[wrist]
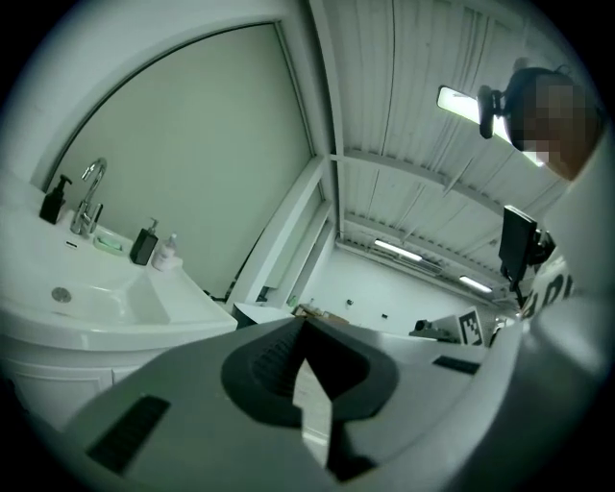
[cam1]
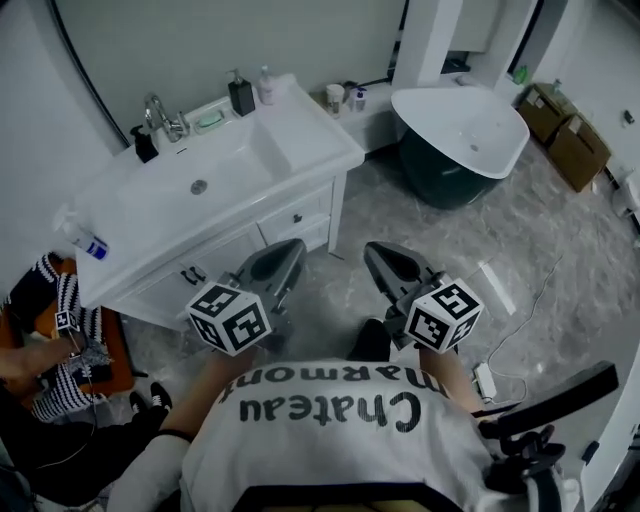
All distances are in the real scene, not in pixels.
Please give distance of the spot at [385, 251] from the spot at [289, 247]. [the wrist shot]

2.7 meters

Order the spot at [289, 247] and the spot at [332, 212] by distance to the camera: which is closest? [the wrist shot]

the spot at [289, 247]

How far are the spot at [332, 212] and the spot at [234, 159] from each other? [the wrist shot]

2.3 meters

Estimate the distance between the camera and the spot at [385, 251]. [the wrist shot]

3.5 meters

